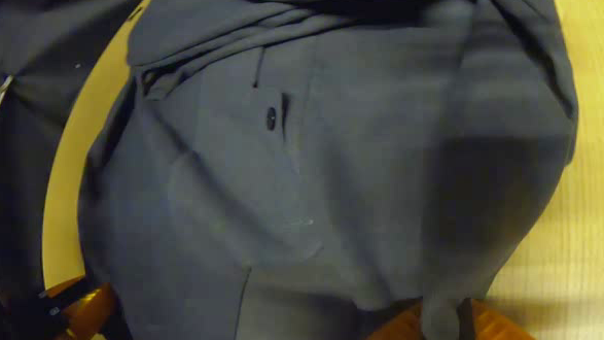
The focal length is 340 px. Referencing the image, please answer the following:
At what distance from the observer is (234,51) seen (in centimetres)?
25.4

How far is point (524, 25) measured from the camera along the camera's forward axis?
0.438 ft

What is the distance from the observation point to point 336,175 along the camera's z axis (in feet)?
0.560

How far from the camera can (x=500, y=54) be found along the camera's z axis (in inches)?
5.64

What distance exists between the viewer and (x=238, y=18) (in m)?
0.249

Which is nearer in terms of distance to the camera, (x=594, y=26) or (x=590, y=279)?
(x=590, y=279)

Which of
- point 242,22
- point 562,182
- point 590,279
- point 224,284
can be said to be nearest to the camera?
point 590,279

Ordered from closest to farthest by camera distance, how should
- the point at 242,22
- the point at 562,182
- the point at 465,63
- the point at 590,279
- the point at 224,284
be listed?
the point at 590,279 < the point at 562,182 < the point at 465,63 < the point at 224,284 < the point at 242,22

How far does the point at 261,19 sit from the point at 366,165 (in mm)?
163

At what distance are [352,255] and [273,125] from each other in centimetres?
9.8

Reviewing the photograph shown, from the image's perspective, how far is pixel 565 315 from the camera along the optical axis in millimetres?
94

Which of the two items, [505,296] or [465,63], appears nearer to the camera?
[505,296]

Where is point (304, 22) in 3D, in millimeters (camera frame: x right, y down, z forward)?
(-8, -120, 223)

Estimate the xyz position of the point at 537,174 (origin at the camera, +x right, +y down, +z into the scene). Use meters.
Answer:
(0.102, 0.003, 0.117)

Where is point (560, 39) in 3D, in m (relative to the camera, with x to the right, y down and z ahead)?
(0.128, -0.082, 0.121)

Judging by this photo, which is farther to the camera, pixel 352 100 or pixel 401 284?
pixel 352 100

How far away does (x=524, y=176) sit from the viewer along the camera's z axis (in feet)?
0.394

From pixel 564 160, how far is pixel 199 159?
8.94 inches

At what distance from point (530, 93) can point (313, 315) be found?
16.8 centimetres

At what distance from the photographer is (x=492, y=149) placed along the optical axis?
5.17 inches

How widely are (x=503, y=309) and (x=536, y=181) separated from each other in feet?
0.225

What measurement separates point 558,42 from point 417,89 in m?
0.085

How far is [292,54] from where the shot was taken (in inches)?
9.05
